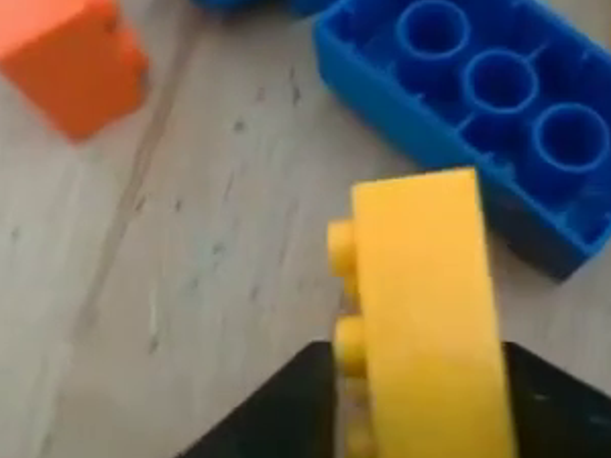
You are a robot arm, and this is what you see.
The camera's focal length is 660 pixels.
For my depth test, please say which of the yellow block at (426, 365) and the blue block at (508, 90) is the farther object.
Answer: blue block
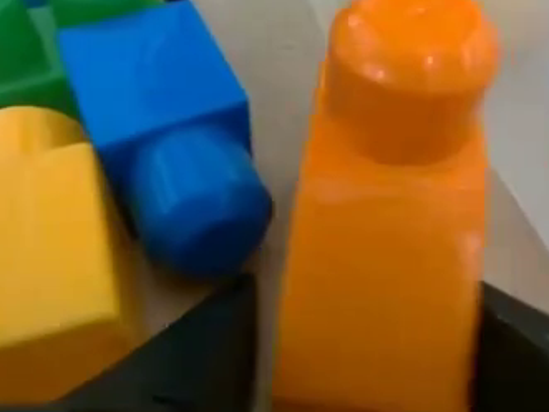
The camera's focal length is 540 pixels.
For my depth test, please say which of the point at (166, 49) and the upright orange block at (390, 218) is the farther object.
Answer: point at (166, 49)
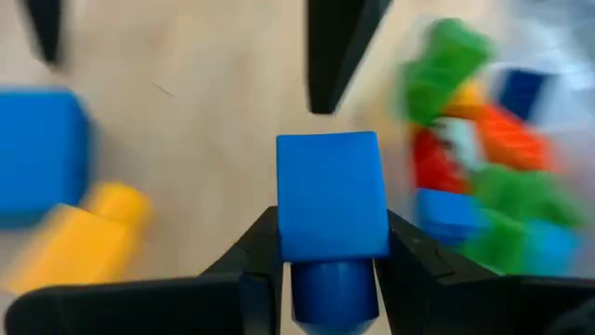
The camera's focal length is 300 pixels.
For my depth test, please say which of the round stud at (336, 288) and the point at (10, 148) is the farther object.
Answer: point at (10, 148)
